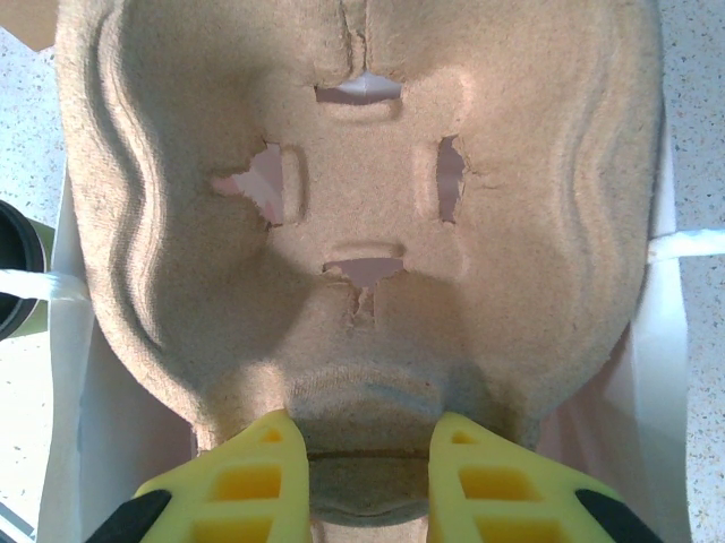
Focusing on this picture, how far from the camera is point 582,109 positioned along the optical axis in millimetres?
77

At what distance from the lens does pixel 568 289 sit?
0.084 m

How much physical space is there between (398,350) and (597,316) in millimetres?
39

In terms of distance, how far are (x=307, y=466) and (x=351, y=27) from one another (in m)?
0.083

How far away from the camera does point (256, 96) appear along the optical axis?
0.103 metres

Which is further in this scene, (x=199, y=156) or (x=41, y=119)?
(x=41, y=119)

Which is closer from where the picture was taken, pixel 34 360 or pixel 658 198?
pixel 658 198

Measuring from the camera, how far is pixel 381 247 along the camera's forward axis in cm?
12.0

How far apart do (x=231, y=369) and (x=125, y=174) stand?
0.140 feet

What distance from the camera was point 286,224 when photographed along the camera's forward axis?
0.118m

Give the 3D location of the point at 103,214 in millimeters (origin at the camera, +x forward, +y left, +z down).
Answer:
(79, 47, -11)

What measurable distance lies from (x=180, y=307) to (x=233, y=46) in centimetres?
5.4

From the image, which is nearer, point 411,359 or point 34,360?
point 411,359

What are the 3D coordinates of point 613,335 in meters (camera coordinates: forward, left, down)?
(0.082, -0.047, 0.011)

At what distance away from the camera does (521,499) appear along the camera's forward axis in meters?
0.063

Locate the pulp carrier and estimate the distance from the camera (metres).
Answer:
(363, 182), 0.117 metres

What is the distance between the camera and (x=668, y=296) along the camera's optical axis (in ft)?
0.266

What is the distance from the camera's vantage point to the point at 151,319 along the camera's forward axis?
0.085 metres
